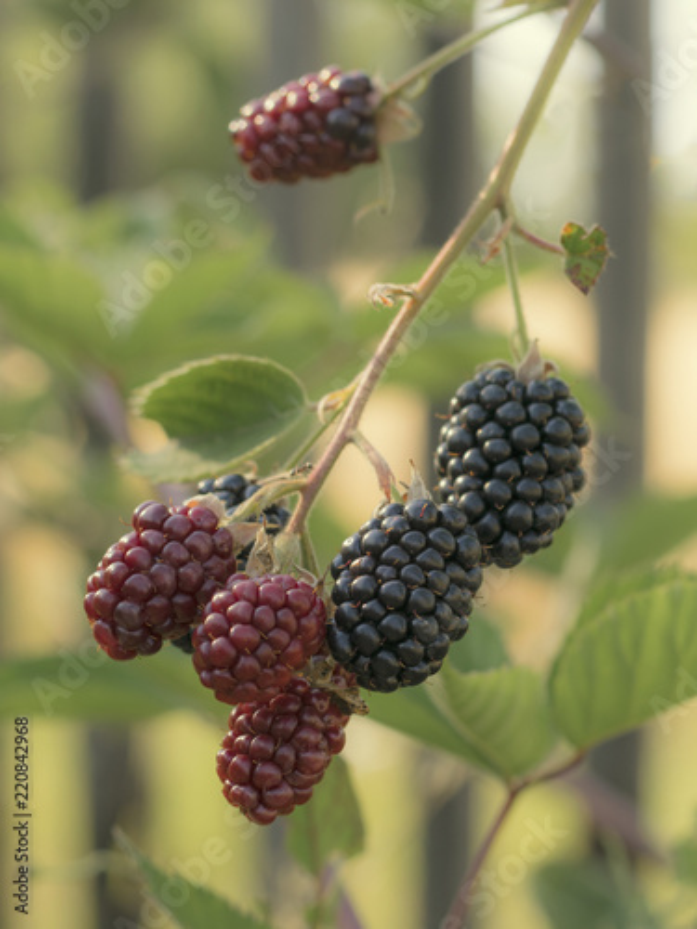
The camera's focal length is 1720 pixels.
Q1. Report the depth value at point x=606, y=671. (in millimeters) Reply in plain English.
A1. Point x=606, y=671 is at a depth of 246 millimeters.

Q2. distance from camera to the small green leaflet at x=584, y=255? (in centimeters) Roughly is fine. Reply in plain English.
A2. In this image, the depth of the small green leaflet at x=584, y=255 is roughly 22 centimeters.

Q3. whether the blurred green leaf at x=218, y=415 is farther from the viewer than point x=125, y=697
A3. No.

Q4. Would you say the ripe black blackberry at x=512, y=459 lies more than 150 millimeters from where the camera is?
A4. Yes.

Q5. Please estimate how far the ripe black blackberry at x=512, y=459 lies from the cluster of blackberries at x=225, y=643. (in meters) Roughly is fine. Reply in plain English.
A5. distance from the ripe black blackberry at x=512, y=459 to the cluster of blackberries at x=225, y=643 is roughly 0.05 meters

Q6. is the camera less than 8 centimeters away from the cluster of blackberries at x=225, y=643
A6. No.

